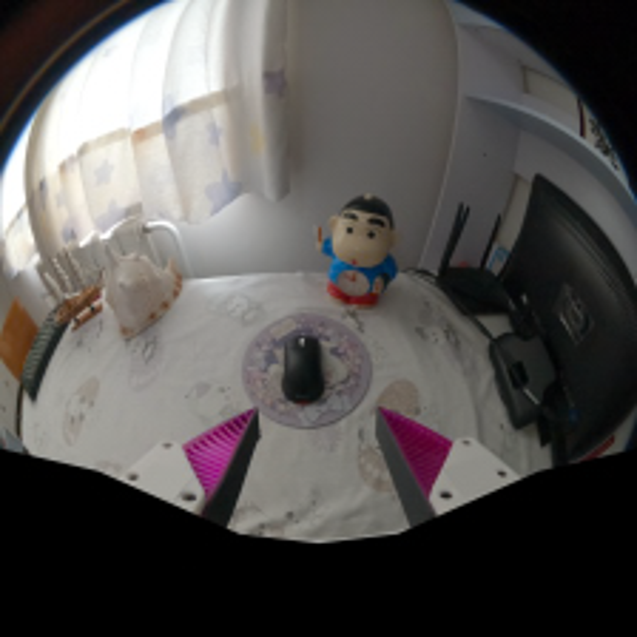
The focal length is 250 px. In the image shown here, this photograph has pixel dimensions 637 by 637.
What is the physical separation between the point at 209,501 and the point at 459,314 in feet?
1.981

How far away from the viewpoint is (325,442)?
1.133 feet

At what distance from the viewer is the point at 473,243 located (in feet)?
2.446

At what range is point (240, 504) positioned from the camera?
0.878 ft

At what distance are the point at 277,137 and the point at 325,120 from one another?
143 millimetres

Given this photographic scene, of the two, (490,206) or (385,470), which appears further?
(490,206)

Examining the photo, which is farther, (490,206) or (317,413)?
(490,206)

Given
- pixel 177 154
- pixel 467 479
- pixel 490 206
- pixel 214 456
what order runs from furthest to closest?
pixel 490 206
pixel 177 154
pixel 214 456
pixel 467 479

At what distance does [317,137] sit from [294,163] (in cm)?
9.6

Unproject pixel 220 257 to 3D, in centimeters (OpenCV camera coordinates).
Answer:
(-33.7, -20.6, 79.0)

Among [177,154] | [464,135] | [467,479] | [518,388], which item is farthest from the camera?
[464,135]

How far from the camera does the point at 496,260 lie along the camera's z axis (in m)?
0.657

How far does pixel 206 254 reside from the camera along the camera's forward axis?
0.775 metres

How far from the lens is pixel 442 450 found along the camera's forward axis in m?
0.091

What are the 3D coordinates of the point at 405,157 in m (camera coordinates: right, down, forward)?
(0.241, -0.445, 0.557)

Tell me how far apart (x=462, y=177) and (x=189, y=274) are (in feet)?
3.122

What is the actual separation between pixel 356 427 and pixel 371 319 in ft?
0.743

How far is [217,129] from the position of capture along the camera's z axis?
0.431 metres

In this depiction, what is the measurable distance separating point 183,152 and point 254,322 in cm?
43.4

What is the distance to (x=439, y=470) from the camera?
76 millimetres

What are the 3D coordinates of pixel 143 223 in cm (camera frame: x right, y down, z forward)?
(-55.9, -30.1, 60.1)

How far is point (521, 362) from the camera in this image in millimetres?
361

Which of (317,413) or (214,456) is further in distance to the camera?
(317,413)
